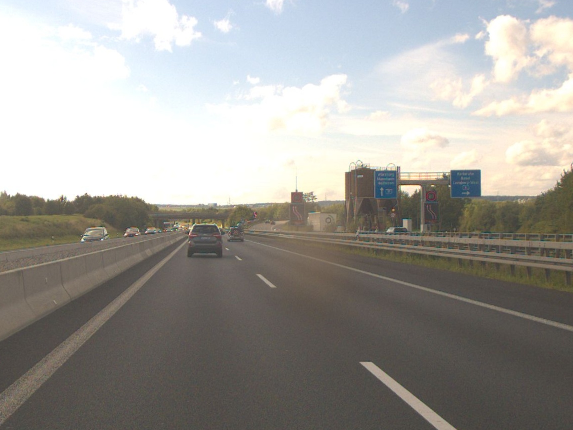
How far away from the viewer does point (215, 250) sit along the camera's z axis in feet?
135

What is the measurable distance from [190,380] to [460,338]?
15.8 feet

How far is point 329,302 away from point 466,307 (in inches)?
108

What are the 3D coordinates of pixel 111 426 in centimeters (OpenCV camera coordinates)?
(-135, 156, 615)

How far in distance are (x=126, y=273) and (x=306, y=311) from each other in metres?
12.3

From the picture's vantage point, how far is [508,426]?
6.52 metres

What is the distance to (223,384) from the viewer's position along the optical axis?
25.9 ft

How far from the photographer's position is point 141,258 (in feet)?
115

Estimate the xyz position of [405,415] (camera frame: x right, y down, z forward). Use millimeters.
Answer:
(986, 1590, 6790)

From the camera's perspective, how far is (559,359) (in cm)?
983

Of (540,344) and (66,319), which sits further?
(66,319)

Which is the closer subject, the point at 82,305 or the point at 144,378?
the point at 144,378

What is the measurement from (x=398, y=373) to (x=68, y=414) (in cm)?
378

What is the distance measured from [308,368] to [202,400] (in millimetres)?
2073

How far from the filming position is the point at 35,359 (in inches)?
360

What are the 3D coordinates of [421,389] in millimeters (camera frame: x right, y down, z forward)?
(1305, 1614, 7947)

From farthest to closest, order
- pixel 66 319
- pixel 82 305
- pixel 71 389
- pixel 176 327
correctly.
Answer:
pixel 82 305
pixel 66 319
pixel 176 327
pixel 71 389

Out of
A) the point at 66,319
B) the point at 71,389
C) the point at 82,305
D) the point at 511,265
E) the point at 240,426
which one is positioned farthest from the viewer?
the point at 511,265

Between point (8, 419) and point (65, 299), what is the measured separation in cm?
937

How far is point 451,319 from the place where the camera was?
1401 cm

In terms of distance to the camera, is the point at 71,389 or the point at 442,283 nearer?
the point at 71,389

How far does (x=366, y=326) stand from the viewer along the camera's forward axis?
42.1 ft

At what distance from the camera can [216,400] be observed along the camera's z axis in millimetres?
7271
